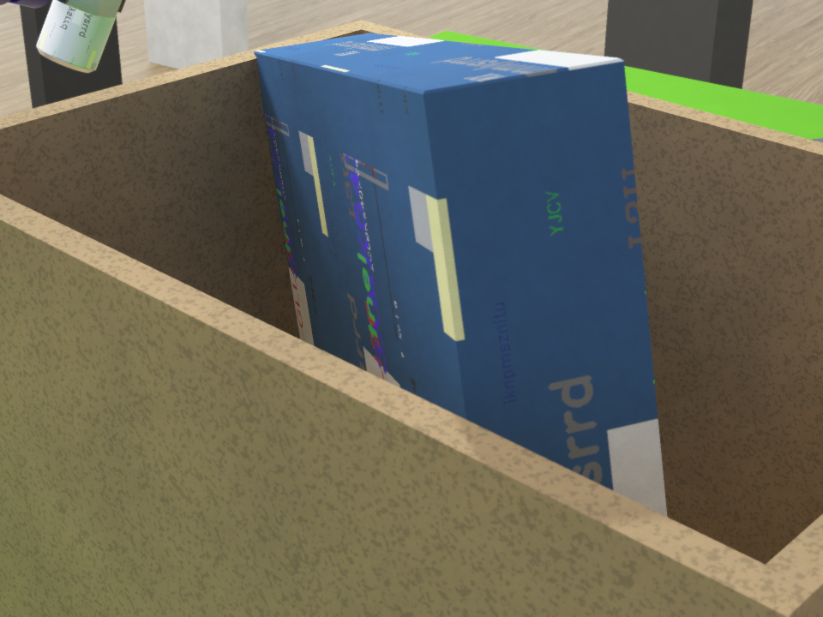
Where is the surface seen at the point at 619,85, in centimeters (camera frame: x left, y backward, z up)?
(-5.6, -36.4, 6.0)

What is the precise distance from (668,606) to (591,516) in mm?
26

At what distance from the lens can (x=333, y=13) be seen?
456.5 cm

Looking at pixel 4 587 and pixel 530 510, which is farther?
pixel 4 587

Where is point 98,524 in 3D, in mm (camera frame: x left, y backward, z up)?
(110, -477, -76)

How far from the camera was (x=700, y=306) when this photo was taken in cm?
57.6

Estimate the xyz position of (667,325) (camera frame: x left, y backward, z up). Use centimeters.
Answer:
(-11.1, -59.2, -0.7)

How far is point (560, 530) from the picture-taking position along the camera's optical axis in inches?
12.39

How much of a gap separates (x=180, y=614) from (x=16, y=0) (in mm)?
701

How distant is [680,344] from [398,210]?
0.742 feet

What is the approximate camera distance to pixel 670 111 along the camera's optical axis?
1.824ft

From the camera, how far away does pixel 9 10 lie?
455.5 cm

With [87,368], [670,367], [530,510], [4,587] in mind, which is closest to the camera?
[530,510]

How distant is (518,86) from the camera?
0.36m

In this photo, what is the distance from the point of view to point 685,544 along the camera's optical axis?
0.977 ft

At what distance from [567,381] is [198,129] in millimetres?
283

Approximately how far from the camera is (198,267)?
24.86 inches

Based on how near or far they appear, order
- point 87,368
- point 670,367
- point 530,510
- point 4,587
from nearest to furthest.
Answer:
point 530,510
point 87,368
point 4,587
point 670,367

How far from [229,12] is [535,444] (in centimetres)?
360.5

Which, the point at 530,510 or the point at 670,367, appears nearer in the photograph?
the point at 530,510

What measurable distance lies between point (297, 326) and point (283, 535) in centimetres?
30.5

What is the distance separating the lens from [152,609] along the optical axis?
1.542ft
